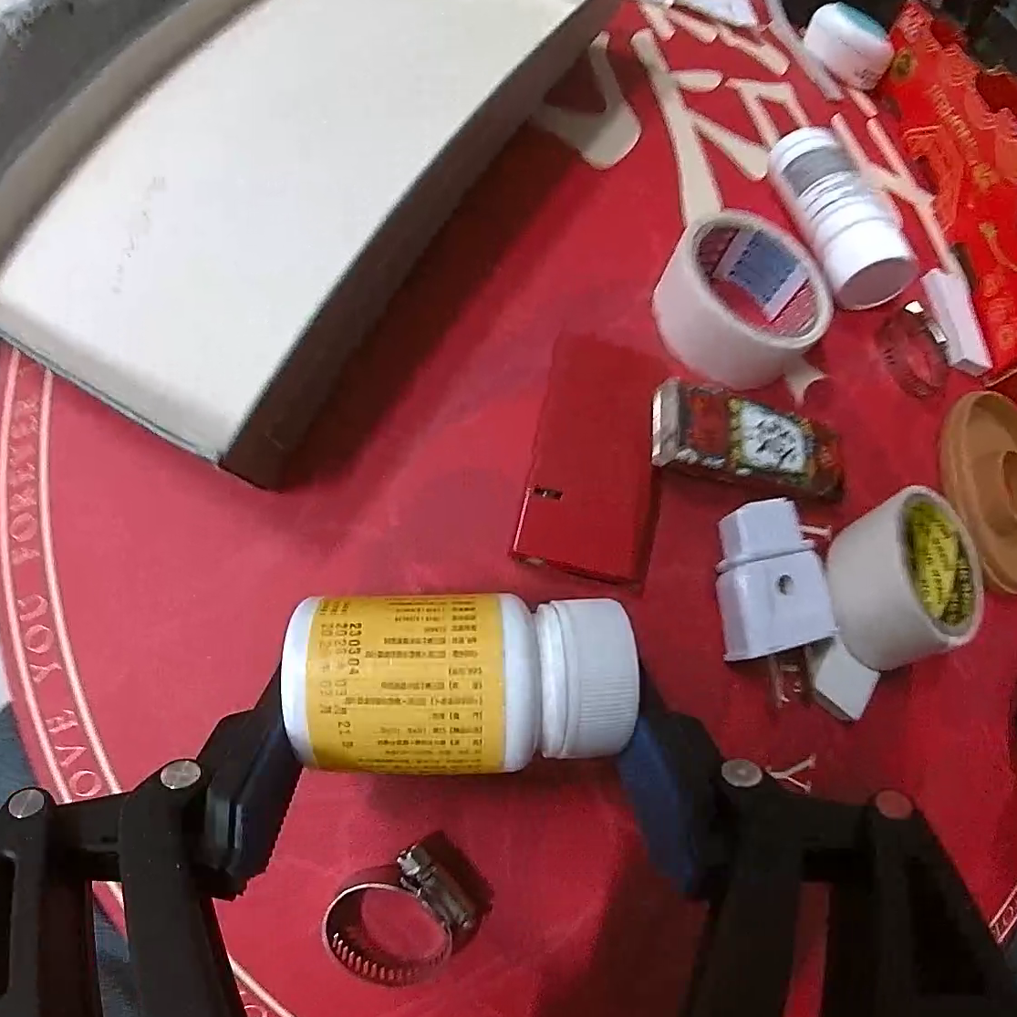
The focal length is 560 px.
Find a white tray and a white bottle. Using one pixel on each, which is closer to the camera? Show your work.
White tray: at (202, 234), depth ~ 16.1 cm
White bottle: at (389, 683), depth ~ 8.6 cm
Compare the depths: 8.6 < 16.1
Closer to the camera: white bottle
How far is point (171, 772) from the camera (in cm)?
7.3
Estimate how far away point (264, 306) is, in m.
0.156
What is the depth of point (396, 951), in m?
0.120
